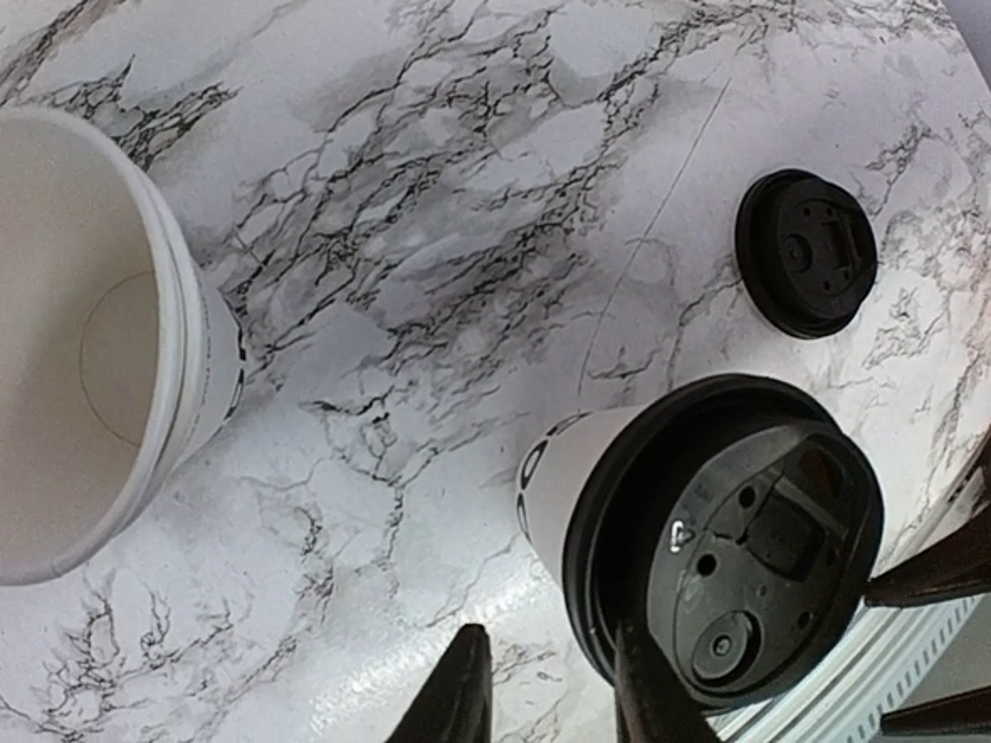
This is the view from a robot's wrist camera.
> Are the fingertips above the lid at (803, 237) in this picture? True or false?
false
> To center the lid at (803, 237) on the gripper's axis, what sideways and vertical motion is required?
right 123 mm / up 31 mm
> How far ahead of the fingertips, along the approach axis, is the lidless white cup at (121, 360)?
~82 mm
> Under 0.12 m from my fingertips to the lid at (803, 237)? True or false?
false
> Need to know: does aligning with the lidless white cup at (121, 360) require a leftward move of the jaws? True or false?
true
